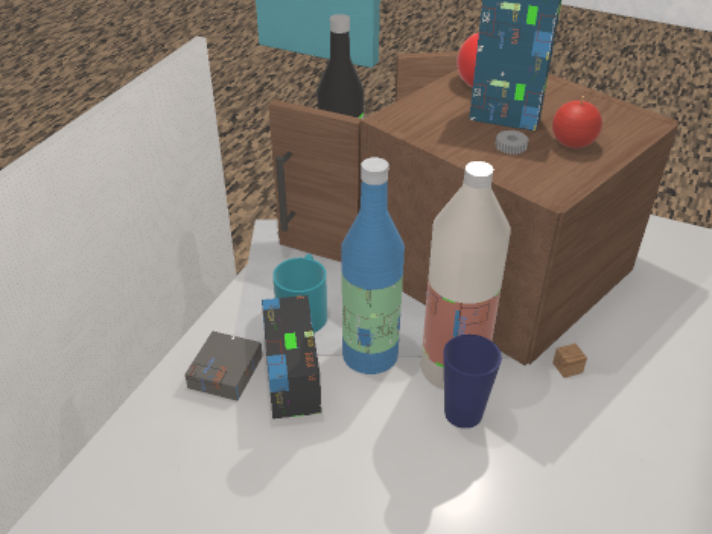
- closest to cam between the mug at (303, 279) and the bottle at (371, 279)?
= bottle
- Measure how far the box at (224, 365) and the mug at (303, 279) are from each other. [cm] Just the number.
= 18.2
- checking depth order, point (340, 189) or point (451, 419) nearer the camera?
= point (451, 419)
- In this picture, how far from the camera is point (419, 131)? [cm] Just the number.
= 102.6
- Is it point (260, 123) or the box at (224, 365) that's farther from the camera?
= point (260, 123)
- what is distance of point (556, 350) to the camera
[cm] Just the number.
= 103.7
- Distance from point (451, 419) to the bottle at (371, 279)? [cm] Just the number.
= 20.5
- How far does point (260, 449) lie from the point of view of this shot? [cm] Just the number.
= 94.0
